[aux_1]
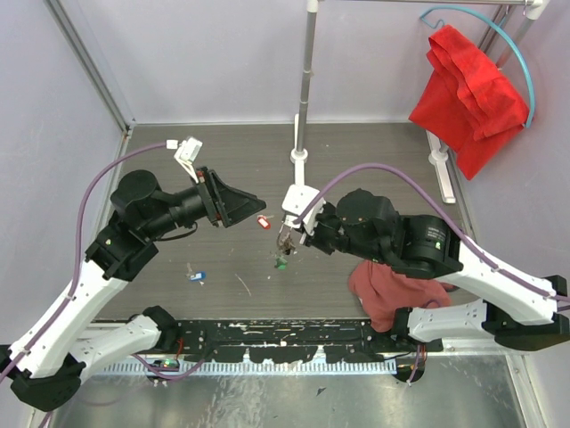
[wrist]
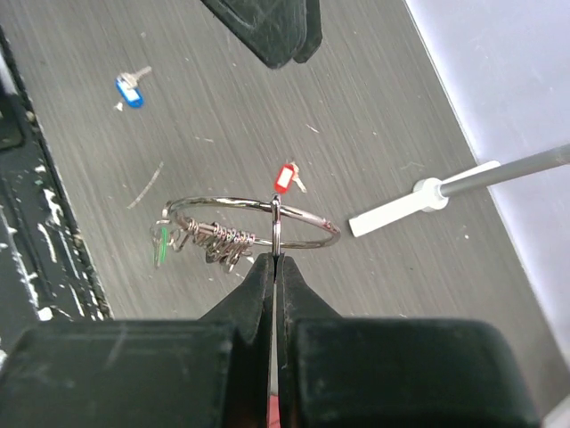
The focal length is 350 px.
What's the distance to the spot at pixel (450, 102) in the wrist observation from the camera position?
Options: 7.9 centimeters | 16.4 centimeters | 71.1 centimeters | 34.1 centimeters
71.1 centimeters
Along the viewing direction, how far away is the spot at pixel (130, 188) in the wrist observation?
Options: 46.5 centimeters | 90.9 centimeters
46.5 centimeters
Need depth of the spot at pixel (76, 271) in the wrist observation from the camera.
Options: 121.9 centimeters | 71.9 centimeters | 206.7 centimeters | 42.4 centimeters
42.4 centimeters
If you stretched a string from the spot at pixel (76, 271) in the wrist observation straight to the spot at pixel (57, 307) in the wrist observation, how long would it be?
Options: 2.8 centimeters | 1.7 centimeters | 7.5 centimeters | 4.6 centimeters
4.6 centimeters
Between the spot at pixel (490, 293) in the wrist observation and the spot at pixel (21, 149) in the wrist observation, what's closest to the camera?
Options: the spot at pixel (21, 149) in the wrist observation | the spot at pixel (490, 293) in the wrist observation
the spot at pixel (21, 149) in the wrist observation
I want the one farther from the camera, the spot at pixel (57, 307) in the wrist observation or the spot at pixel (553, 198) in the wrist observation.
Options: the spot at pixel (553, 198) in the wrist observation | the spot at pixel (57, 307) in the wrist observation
the spot at pixel (553, 198) in the wrist observation
